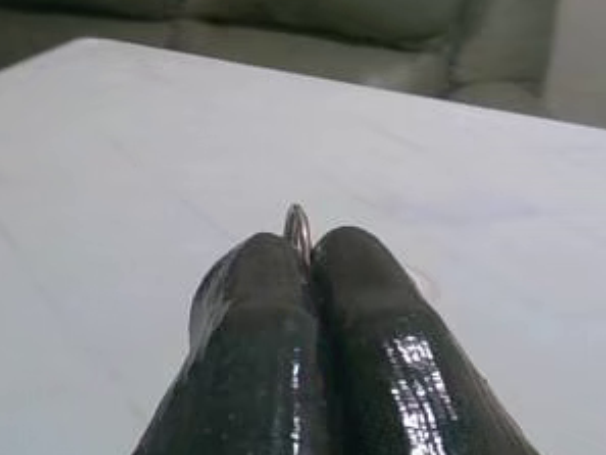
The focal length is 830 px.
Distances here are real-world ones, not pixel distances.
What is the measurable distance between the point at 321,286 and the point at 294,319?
14 mm

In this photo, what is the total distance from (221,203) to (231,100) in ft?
1.04

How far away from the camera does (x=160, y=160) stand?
56.2 centimetres

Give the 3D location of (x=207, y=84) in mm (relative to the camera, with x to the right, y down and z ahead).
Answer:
(-98, -145, 837)

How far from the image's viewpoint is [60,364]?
1.102ft

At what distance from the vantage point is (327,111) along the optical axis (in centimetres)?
80.6

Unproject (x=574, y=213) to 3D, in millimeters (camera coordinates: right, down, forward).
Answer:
(174, -9, 552)

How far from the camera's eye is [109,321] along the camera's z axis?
1.211 ft

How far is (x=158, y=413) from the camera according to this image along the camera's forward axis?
2.74 inches

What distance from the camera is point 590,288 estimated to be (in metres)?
0.45

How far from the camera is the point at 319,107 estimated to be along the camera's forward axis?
81.8cm

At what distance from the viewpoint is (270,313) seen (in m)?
0.07

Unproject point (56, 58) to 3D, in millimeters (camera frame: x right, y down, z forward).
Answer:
(-260, -178, 850)

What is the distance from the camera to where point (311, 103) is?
82.3 centimetres
